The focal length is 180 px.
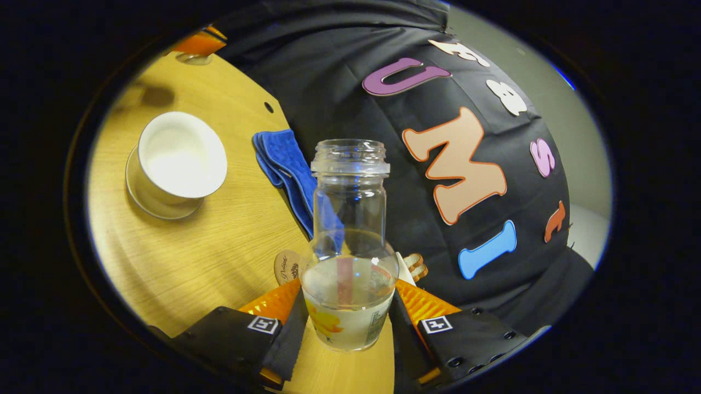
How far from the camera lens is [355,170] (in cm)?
8.2

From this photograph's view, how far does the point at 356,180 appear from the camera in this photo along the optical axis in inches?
3.30

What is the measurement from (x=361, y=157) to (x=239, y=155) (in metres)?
0.300

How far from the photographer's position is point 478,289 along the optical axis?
1.556ft

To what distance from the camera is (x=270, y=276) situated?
209 millimetres

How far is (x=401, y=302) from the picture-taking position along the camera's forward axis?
9.4 centimetres

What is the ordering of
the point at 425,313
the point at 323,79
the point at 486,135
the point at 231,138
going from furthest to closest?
the point at 323,79
the point at 486,135
the point at 231,138
the point at 425,313

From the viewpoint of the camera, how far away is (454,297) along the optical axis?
0.496 meters

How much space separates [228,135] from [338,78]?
1.687 ft

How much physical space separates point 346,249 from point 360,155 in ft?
0.182

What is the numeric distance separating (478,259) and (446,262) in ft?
0.446

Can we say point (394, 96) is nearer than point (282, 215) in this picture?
No

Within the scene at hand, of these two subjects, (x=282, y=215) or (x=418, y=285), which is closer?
(x=282, y=215)

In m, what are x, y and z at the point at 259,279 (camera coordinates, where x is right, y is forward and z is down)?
(-0.117, 0.186, 0.115)

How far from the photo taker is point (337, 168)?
0.082m

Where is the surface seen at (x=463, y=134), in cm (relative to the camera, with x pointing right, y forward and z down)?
(37.9, 46.2, -25.7)

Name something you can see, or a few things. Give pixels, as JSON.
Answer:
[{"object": "teacup", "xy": [176, 158]}, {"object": "clear water bottle", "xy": [349, 247]}]

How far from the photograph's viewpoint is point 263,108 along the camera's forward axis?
45.9cm
